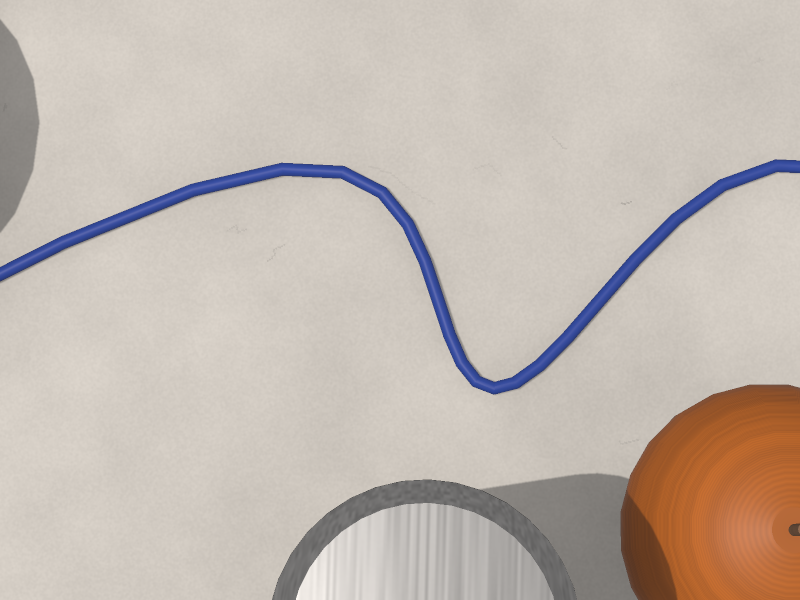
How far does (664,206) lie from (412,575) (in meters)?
0.17

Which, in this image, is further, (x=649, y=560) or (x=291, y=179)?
(x=291, y=179)

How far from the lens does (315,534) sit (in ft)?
1.11

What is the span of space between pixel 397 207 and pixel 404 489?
0.480ft

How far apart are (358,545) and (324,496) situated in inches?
5.32

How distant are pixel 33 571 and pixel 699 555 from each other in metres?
0.16

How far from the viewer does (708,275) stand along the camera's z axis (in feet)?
1.57

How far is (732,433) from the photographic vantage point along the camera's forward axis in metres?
0.42

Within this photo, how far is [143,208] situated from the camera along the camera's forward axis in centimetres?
47.7

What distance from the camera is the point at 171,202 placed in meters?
0.48

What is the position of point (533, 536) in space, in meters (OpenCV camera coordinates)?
(0.022, 0.040, 0.339)

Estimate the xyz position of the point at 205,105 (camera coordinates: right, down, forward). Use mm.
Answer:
(-47, -47, 483)

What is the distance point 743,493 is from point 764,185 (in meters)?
0.10

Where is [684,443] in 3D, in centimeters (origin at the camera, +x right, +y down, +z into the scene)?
(6.0, 3.0, 42.7)

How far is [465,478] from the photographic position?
0.47 m

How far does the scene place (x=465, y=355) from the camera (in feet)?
1.55

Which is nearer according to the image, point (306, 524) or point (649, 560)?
point (649, 560)

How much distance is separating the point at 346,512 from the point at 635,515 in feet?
0.36

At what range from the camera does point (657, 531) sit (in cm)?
42.3

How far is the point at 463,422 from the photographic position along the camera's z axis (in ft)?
1.55
